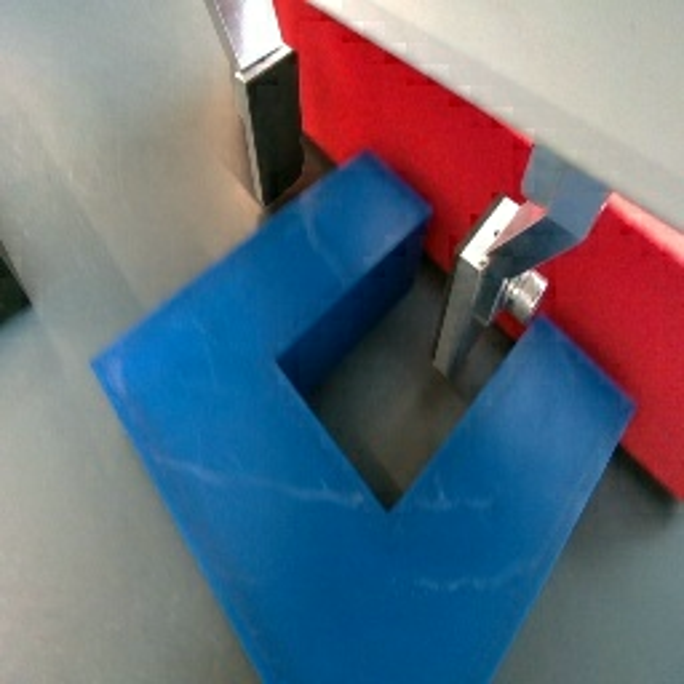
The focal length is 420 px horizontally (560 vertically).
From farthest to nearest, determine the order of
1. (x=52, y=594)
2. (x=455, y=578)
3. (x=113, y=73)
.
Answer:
1. (x=113, y=73)
2. (x=52, y=594)
3. (x=455, y=578)

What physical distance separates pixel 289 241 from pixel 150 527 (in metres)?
0.072

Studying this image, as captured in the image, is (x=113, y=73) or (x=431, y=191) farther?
(x=113, y=73)

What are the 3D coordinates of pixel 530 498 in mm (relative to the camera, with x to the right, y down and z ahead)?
(45, 27, 95)

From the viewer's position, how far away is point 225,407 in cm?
9.9

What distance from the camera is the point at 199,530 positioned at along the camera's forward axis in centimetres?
8.7

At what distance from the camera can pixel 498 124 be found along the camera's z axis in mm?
117

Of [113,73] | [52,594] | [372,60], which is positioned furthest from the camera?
[113,73]

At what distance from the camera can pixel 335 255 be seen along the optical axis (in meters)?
0.122

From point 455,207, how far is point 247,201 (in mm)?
83

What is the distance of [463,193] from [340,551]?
9.3 cm

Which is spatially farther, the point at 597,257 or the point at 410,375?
the point at 410,375

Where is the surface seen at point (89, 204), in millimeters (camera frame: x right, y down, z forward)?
(-98, -41, 165)

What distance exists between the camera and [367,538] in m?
0.088

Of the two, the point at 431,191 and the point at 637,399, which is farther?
the point at 431,191

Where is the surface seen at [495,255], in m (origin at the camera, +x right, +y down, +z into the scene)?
(0.042, -0.017, 0.107)

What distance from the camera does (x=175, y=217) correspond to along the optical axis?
0.540ft

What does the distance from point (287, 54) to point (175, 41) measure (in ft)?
0.342

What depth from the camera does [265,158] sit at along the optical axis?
0.544ft

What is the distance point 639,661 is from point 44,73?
0.286 metres

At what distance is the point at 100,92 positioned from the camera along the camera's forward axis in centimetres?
19.5

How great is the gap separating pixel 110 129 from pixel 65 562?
5.51 inches

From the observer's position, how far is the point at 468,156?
0.127 metres
